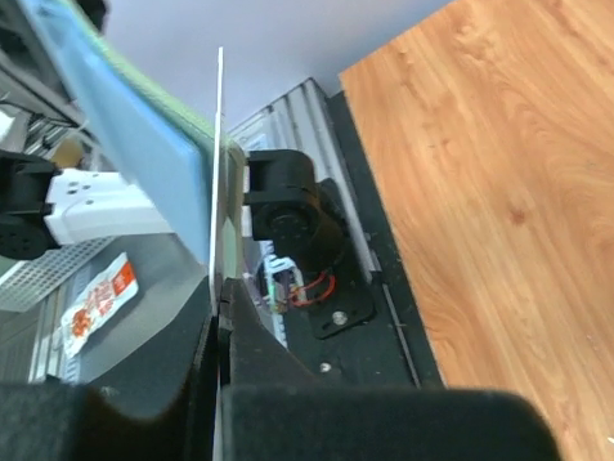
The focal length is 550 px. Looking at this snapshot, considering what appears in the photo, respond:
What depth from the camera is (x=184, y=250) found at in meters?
0.778

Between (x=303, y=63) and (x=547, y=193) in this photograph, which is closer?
(x=547, y=193)

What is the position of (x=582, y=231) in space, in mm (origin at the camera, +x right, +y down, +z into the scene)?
(229, 0, 489)

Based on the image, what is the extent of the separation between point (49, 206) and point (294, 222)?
9.08 inches

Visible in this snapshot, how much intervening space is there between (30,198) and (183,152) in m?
0.411

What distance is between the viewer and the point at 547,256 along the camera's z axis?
49.4cm

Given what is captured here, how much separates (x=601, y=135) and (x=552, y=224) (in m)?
0.095

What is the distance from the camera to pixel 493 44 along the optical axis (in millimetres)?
651

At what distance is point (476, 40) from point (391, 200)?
223 mm

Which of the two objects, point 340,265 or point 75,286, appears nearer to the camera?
point 340,265

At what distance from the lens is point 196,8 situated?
0.700 meters

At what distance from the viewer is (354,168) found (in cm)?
68.4

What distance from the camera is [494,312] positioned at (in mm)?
495

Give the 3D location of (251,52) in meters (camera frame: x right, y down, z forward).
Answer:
(-0.079, -0.249, 0.764)

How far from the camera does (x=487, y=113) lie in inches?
23.88

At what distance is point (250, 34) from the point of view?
29.25 inches

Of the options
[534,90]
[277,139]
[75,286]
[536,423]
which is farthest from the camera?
[75,286]

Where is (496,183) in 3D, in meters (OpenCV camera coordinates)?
(0.182, -0.046, 0.559)

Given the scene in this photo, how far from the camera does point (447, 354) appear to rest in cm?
49.8

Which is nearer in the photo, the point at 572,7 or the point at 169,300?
the point at 572,7

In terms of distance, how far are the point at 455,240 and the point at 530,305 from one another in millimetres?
98

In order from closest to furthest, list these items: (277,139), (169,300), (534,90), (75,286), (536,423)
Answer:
(536,423)
(534,90)
(169,300)
(277,139)
(75,286)

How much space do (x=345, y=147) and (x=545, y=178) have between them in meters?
0.257
